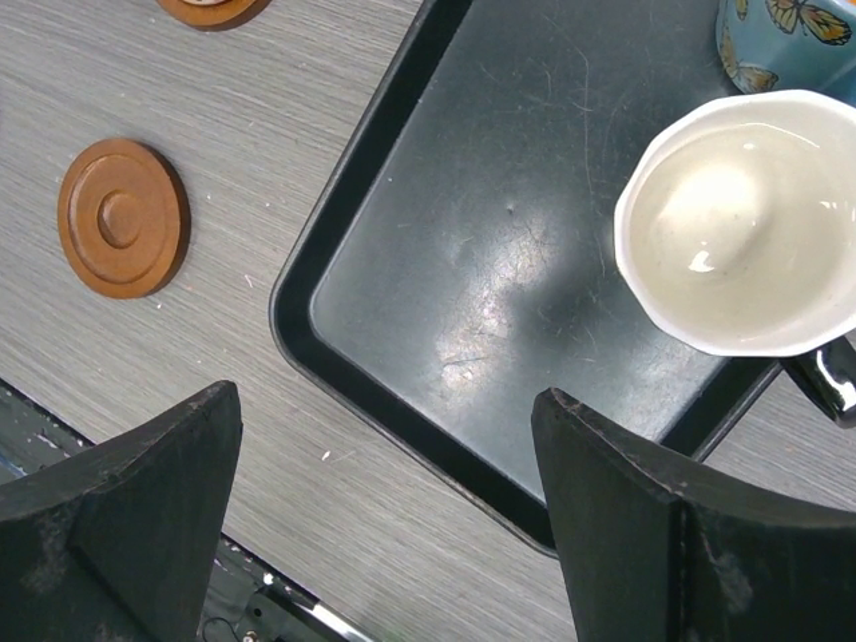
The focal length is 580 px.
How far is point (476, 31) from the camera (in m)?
0.311
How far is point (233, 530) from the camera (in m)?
0.409
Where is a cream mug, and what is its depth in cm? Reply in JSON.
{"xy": [765, 221], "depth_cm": 26.6}
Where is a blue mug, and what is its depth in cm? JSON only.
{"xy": [827, 66], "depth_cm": 19.4}
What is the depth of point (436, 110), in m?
0.323
